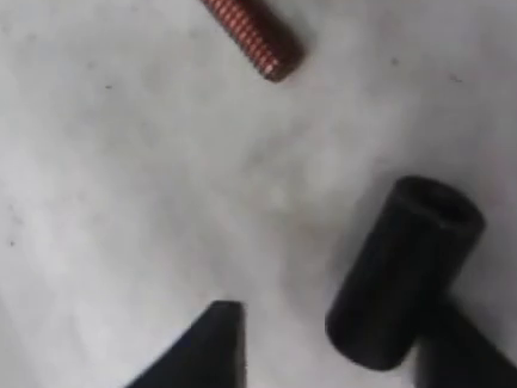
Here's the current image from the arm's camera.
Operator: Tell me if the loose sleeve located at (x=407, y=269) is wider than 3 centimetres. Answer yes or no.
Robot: no
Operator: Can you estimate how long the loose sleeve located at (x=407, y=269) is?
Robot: 3.6 centimetres
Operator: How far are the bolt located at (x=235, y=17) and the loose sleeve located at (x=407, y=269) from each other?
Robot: 5.5 centimetres
